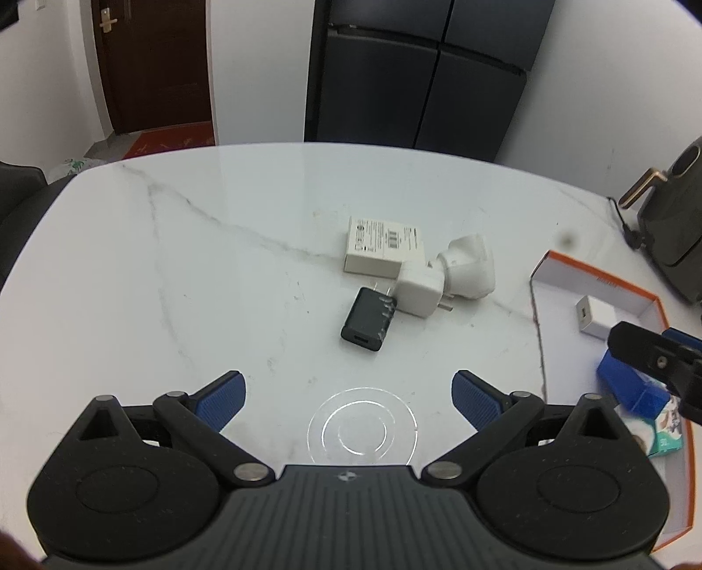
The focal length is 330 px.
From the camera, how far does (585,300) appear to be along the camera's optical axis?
30.7cm

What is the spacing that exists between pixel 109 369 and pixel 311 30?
3.499 feet

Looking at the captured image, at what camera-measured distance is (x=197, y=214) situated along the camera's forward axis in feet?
1.089

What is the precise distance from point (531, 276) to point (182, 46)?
2058 millimetres

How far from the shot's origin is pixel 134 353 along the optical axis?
0.763 ft

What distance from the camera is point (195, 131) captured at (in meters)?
1.670

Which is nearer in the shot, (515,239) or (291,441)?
(291,441)

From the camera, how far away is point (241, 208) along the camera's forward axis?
0.344 m

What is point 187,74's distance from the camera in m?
1.418

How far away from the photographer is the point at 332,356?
0.260 metres

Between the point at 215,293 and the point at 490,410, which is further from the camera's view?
the point at 215,293

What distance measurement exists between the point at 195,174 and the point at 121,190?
110 millimetres

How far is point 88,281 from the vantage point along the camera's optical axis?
0.264m

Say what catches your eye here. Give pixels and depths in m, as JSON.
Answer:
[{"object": "black charger", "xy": [367, 319], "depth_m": 0.259}]

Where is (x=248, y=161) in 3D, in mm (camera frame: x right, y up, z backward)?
(-137, 187, -399)

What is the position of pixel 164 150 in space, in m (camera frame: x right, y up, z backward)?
(-1.079, 0.871, -1.538)

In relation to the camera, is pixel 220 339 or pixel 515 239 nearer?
pixel 220 339

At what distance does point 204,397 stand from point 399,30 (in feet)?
3.930
